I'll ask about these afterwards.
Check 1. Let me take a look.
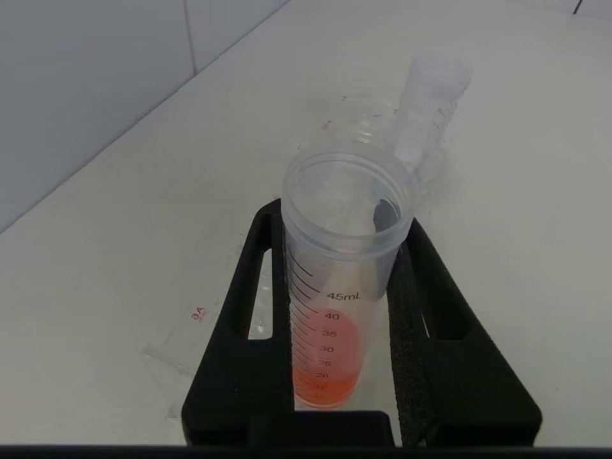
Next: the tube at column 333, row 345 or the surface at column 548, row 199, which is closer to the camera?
the tube at column 333, row 345
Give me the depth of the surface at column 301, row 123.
39 cm
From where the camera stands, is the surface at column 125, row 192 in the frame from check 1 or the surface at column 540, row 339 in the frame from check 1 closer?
the surface at column 540, row 339 in the frame from check 1
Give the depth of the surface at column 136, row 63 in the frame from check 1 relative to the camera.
35 cm
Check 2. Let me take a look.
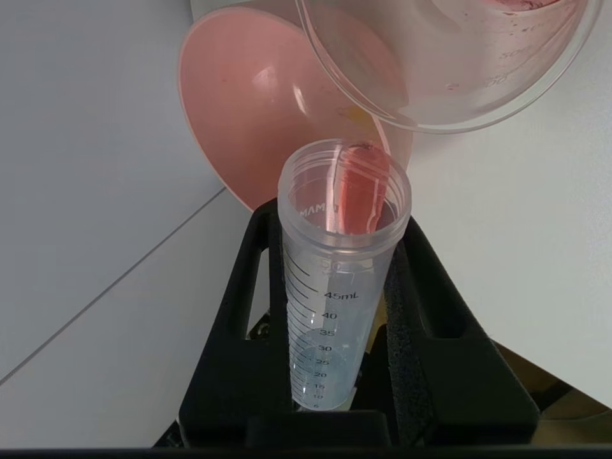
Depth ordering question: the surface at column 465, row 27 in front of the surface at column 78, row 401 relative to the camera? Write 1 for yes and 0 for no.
1
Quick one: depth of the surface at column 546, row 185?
24 cm
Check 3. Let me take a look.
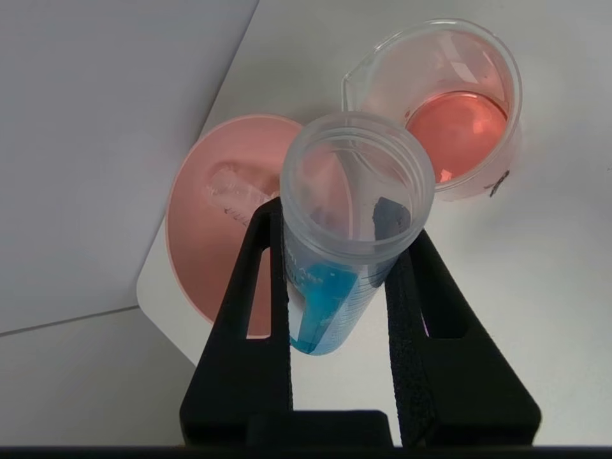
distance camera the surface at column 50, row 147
28 cm
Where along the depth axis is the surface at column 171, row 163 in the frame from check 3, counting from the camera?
38 cm
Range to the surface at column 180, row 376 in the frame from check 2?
58 cm
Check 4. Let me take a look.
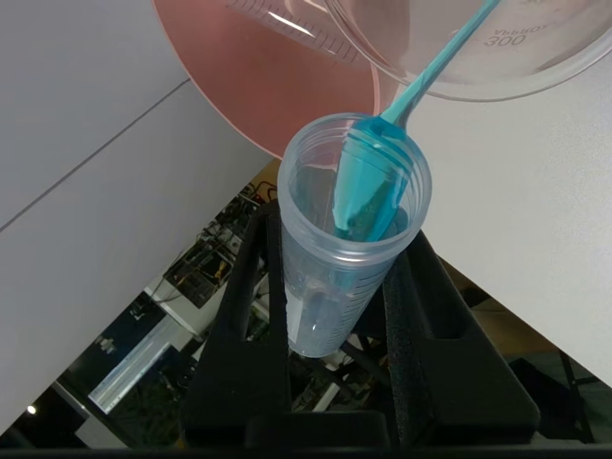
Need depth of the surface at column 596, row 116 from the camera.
20 cm
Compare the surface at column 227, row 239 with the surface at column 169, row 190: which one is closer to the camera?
the surface at column 169, row 190
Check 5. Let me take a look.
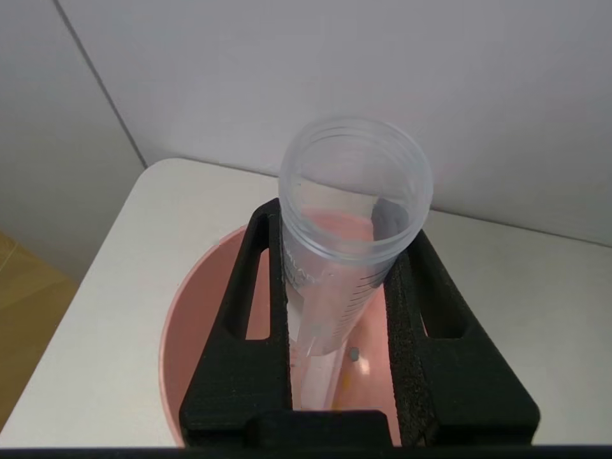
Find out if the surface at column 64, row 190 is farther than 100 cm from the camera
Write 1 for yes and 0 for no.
0
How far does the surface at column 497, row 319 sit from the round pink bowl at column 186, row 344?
21 cm
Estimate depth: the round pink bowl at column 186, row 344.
21 cm
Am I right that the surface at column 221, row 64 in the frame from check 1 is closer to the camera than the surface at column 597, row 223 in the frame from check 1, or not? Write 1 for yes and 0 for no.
0
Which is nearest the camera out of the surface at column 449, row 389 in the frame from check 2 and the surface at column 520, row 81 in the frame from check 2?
the surface at column 449, row 389 in the frame from check 2
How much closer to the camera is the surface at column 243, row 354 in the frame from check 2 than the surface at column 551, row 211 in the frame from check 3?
19 cm
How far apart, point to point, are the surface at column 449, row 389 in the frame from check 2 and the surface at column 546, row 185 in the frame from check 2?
21 cm
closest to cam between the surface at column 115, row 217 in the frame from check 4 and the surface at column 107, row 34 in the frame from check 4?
the surface at column 107, row 34 in the frame from check 4
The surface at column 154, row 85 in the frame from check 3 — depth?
32 cm
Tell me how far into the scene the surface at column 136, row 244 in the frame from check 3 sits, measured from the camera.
40 cm
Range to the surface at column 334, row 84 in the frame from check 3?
33 cm
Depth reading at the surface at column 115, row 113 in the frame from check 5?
31 cm
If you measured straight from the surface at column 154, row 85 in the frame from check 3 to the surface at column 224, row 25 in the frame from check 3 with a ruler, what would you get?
8 cm
